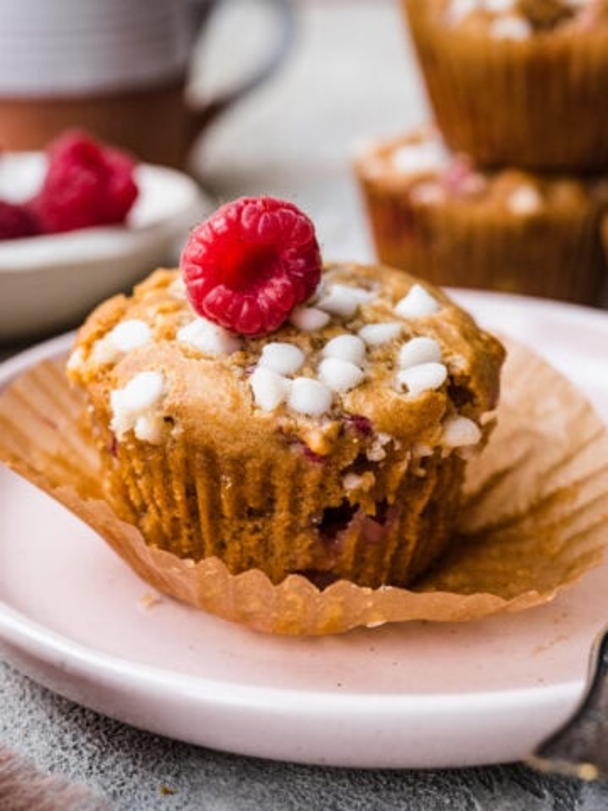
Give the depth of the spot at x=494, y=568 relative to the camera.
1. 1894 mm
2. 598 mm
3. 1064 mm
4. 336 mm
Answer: 4. 336 mm
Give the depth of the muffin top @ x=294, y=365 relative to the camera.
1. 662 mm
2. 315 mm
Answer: 2. 315 mm
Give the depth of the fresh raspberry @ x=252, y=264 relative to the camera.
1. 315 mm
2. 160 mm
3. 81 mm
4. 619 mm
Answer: 1. 315 mm
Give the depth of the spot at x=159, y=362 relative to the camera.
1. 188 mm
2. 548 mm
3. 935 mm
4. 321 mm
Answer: 4. 321 mm
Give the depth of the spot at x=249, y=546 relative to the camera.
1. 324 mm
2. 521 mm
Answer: 1. 324 mm
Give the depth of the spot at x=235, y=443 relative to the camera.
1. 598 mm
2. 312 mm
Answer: 2. 312 mm
